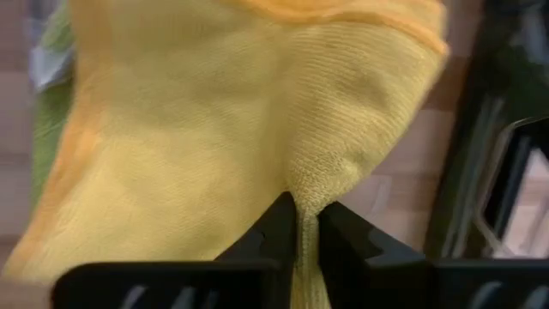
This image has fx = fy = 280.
Prompt: What move in the plane perpendicular to the gripper's axis makes the tool tip face the yellow towel at pixel <316, 182> head-on? Use millimetres. Roughly is fine.
Response: Approximately 2 millimeters to the right and 14 millimeters up.

Prompt: Moving forward 60 millimeters along where it's aimed, does the hand stay short of the lime green towel at pixel <47, 112>? True or false?
Response: False.

Prompt: With depth held fixed, what translation aligns the gripper with the lime green towel at pixel <47, 112>? Use millimetres. Roughly is fine.
Response: Shift 130 millimeters to the left and 27 millimeters up.

